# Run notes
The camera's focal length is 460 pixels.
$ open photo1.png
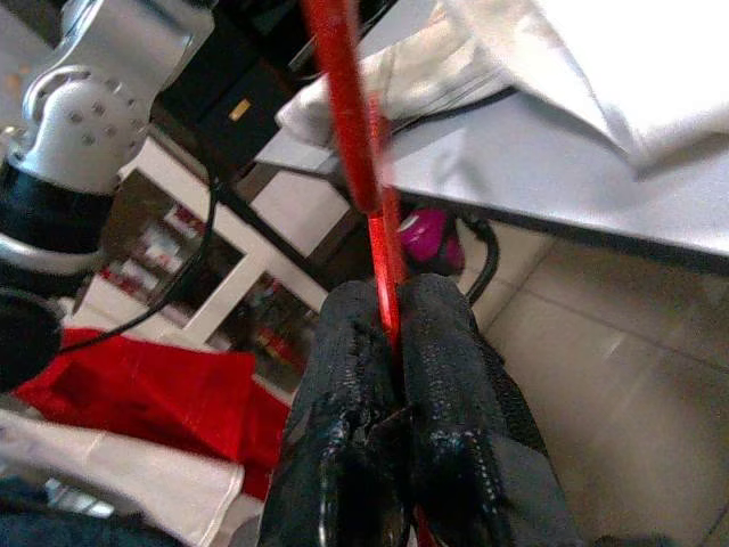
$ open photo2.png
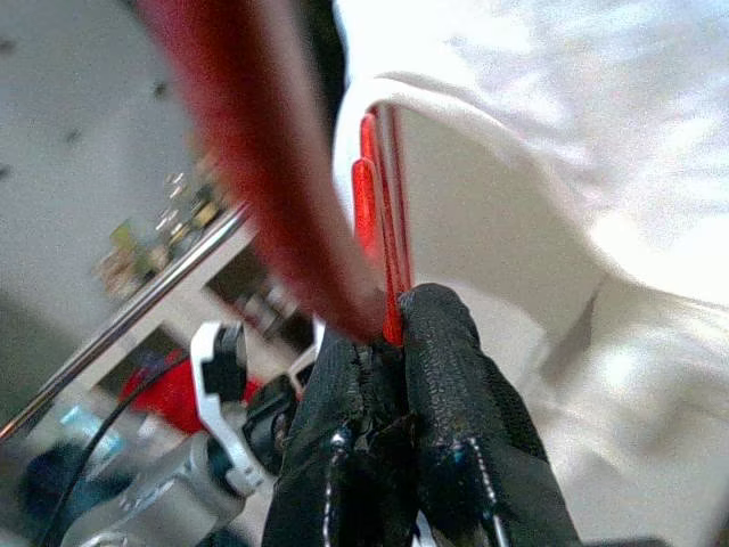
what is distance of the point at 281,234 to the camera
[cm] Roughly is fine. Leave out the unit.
8
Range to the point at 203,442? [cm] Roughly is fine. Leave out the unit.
31
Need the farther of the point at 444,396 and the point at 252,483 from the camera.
point at 252,483
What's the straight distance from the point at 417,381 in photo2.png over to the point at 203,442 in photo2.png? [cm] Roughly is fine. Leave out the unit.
29
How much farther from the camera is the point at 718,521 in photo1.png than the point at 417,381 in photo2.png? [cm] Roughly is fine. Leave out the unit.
60
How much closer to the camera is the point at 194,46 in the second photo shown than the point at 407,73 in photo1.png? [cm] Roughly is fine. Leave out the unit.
32
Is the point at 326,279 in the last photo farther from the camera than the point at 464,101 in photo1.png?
no
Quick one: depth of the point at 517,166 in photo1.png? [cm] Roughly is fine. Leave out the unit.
27
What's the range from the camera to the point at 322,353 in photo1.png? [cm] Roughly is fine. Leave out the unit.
7
